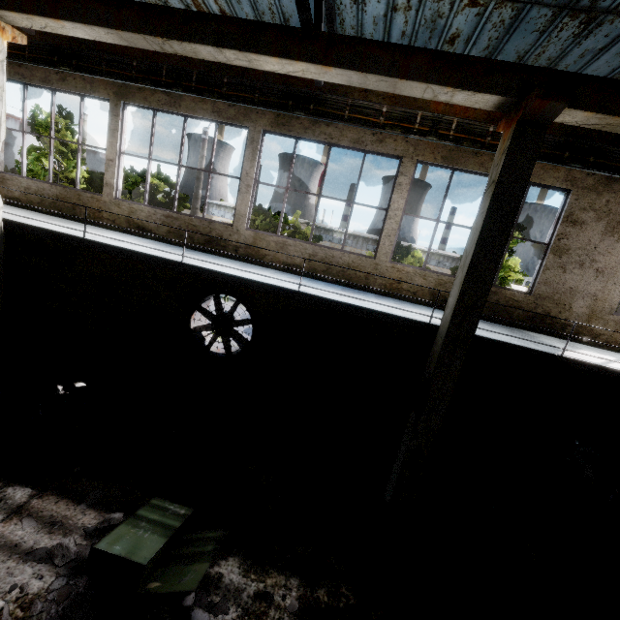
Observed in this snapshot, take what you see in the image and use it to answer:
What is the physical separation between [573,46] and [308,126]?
213 inches

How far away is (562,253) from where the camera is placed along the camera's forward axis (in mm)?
7723

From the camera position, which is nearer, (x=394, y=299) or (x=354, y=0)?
(x=354, y=0)

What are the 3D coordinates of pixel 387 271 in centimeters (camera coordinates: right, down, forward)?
(209, -104, 841)

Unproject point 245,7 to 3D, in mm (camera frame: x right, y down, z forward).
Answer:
(-1378, -6477, 6633)

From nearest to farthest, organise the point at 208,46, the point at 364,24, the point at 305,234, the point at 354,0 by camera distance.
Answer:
the point at 208,46
the point at 354,0
the point at 364,24
the point at 305,234

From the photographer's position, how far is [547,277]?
787 centimetres

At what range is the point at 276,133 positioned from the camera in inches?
324

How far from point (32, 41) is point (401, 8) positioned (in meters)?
9.92

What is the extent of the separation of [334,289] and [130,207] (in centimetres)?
655

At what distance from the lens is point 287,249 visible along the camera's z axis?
8.68m

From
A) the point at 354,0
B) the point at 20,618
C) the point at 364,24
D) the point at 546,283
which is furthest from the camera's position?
the point at 546,283

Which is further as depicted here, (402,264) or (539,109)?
(402,264)

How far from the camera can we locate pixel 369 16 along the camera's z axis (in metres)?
6.12

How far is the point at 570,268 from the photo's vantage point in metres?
7.76

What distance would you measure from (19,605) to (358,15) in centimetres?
1078

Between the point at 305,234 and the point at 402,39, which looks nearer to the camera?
the point at 402,39

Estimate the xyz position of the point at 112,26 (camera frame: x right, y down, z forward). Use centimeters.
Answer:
(-339, -487, 533)

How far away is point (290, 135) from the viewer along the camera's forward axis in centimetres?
818

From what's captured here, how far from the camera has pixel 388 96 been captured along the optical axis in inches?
300

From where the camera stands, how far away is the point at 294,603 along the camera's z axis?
4.50 metres

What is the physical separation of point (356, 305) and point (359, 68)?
3.96m

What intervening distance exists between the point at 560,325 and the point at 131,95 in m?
13.0
